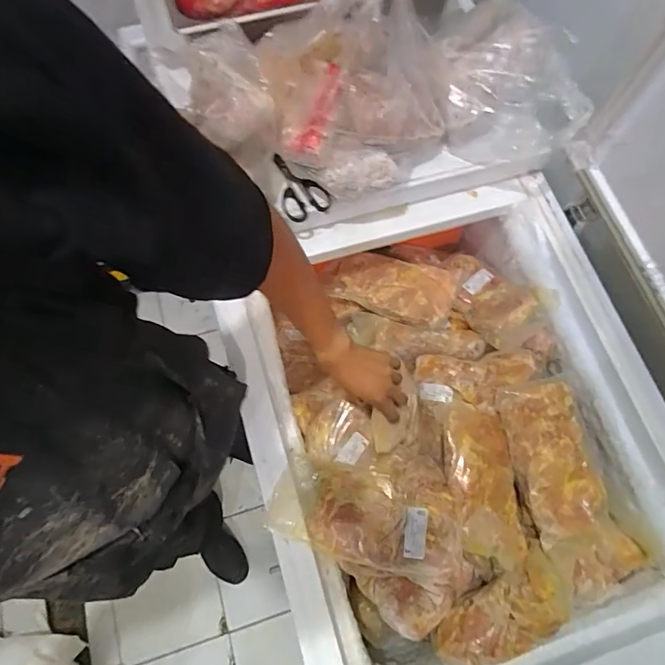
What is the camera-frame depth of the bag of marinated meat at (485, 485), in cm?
76.7
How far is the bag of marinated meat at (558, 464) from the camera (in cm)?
76.5
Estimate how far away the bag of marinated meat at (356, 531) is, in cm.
71.1
